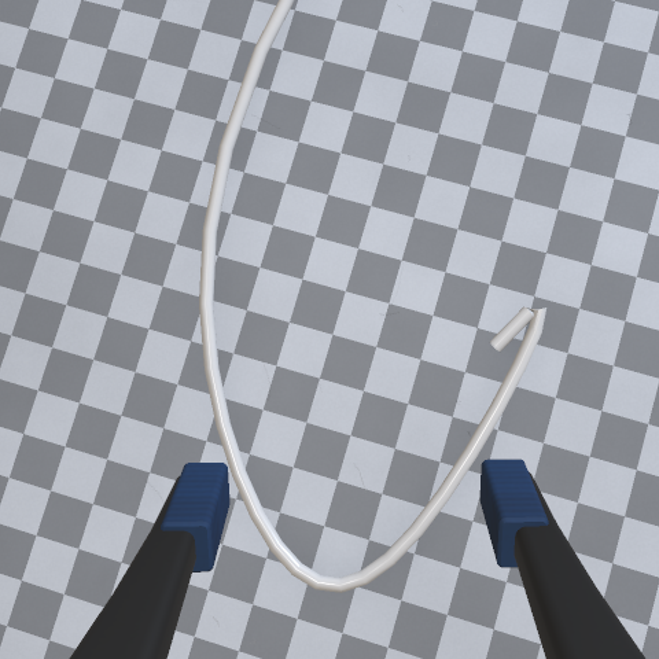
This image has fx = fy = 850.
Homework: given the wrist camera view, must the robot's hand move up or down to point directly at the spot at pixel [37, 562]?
down
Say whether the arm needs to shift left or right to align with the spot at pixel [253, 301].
left
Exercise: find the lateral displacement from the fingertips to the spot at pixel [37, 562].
0.096 metres left
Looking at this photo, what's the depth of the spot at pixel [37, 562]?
0.257 metres
